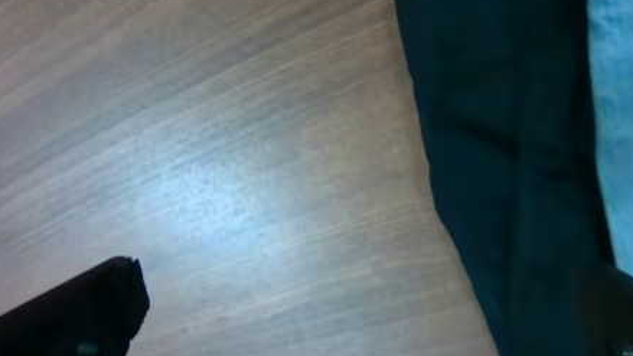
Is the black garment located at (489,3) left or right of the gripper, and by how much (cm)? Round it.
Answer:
right 6 centimeters
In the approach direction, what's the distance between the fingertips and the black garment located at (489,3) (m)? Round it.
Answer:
approximately 0.15 meters
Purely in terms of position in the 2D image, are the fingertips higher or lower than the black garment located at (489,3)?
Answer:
lower
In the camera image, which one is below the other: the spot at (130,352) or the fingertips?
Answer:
the spot at (130,352)
